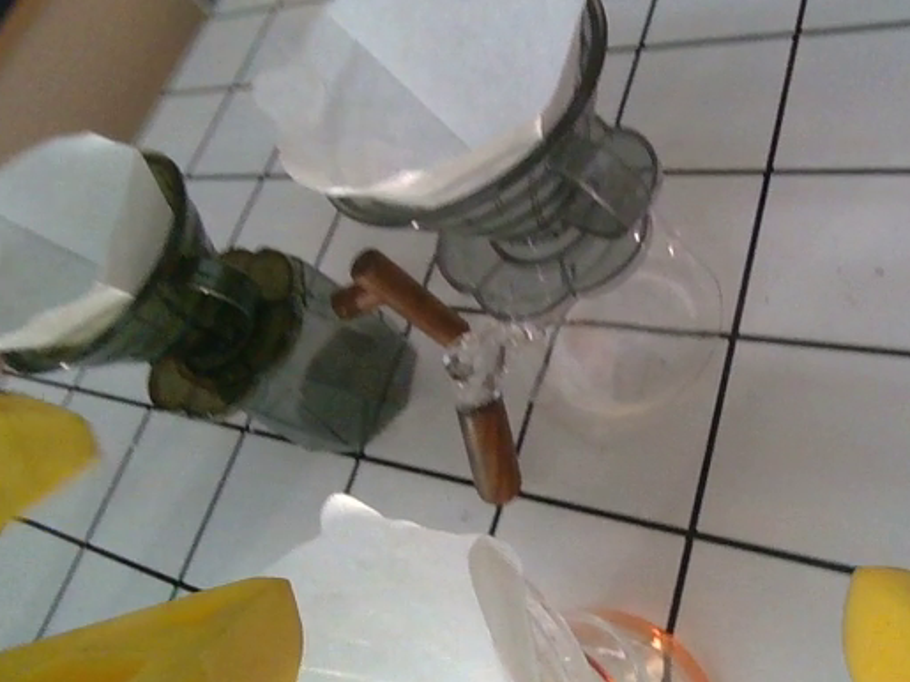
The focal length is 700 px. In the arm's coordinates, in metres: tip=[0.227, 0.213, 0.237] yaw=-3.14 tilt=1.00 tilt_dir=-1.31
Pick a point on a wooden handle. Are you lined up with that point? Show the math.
Wooden handle: pixel (483, 426)
Going straight down, the gripper lands at: (777, 681)
Offset right in the image ≈ -0.094 m
Offset up in the image ≈ 0.096 m
Image right, in the arm's axes = (cos(yaw), sin(yaw)) = (cos(-3.14), sin(-3.14)) = (-1.000, -0.002)
Image up, in the arm's axes = (-sin(yaw), cos(yaw)) = (0.002, -1.000)
Move = offset right * image right + offset up * image up = -0.094 * (-1.000, -0.002) + 0.096 * (0.002, -1.000) = (0.094, -0.096) m
New position = tip + move = (0.227, 0.213) + (0.094, -0.096) = (0.321, 0.117) m
Distance to move = sqrt(0.094^2 + (-0.096)^2) = 0.134 m
Lined up (within 0.02 m)? 0.134 >= 0.02, so no
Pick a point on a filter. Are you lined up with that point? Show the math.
Filter: pixel (407, 631)
Going straight down, the gripper lands at: (777, 681)
Offset right in the image ≈ -0.080 m
Offset up in the image ≈ 0.009 m
Image right, in the arm's axes = (cos(yaw), sin(yaw)) = (cos(-3.14), sin(-3.14)) = (-1.000, -0.002)
Image up, in the arm's axes = (-sin(yaw), cos(yaw)) = (0.002, -1.000)
Move = offset right * image right + offset up * image up = -0.080 * (-1.000, -0.002) + 0.009 * (0.002, -1.000) = (0.080, -0.009) m
New position = tip + move = (0.227, 0.213) + (0.080, -0.009) = (0.307, 0.204) m
Distance to move = sqrt(0.080^2 + (-0.009)^2) = 0.081 m
Lined up (within 0.02 m)? 0.081 >= 0.02, so no
